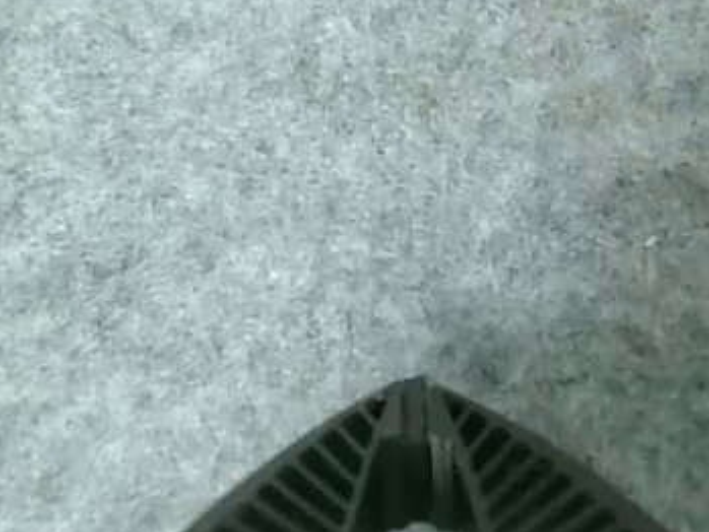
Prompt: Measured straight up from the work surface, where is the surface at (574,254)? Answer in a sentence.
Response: Its height is 0.000 m.

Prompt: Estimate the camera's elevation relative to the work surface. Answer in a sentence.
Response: It's 0.160 m up.

